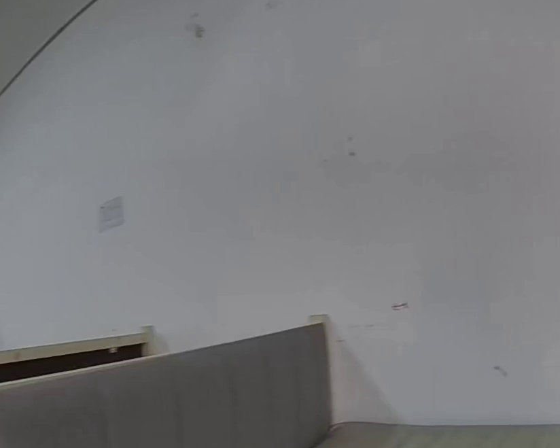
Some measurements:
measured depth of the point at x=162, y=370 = 0.58 m
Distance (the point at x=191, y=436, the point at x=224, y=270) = 1.00 m
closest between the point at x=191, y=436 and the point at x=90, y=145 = the point at x=191, y=436
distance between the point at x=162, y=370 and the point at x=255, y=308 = 0.92 m
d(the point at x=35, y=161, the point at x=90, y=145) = 0.71 m
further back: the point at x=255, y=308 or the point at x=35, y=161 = the point at x=35, y=161
